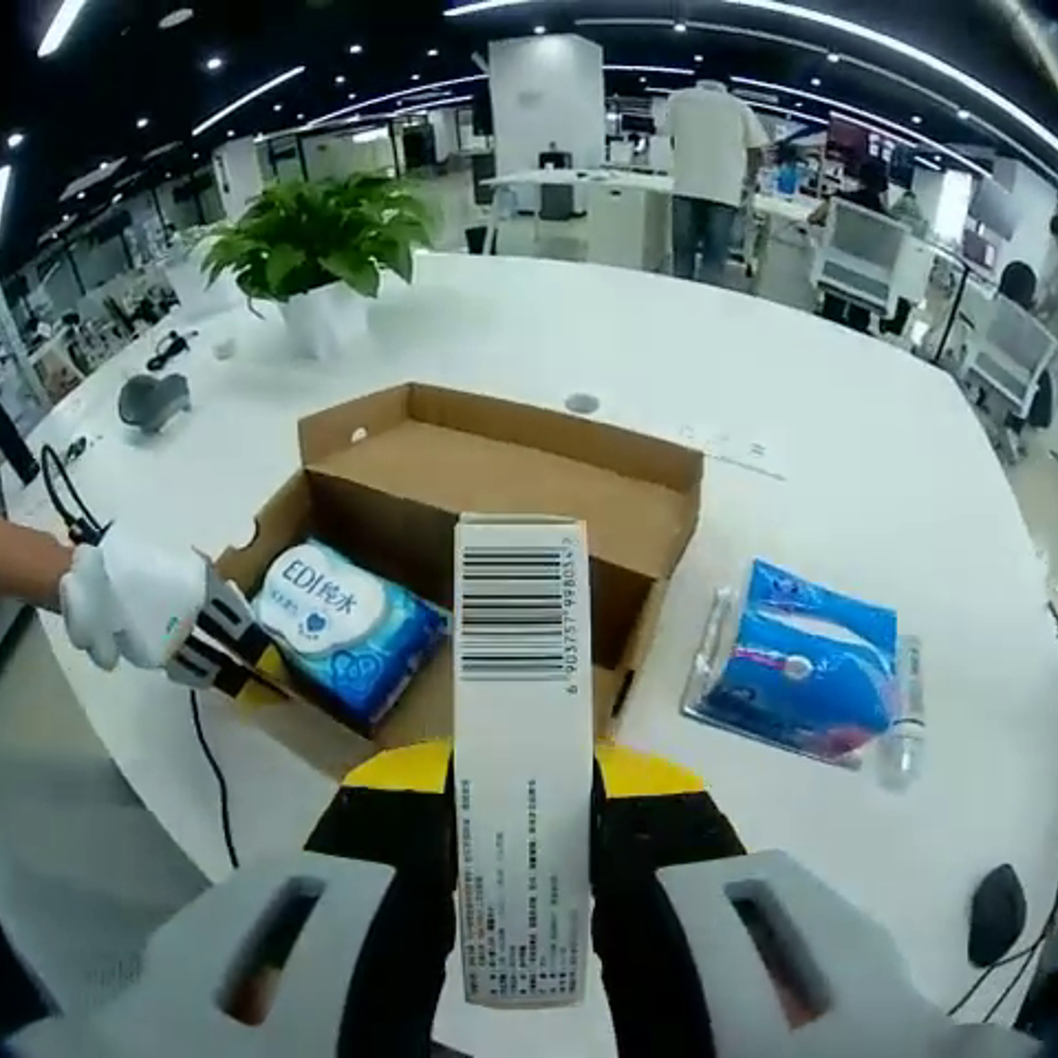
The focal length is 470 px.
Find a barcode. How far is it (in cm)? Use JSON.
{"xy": [514, 589], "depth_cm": 9.9}
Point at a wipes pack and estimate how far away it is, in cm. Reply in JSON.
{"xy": [349, 627], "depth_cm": 28.3}
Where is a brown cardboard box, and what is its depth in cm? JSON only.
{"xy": [408, 457], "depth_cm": 37.6}
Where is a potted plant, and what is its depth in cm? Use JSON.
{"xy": [309, 247], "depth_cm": 52.4}
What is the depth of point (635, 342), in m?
0.635
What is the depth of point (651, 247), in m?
2.580
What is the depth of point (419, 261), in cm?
103.6
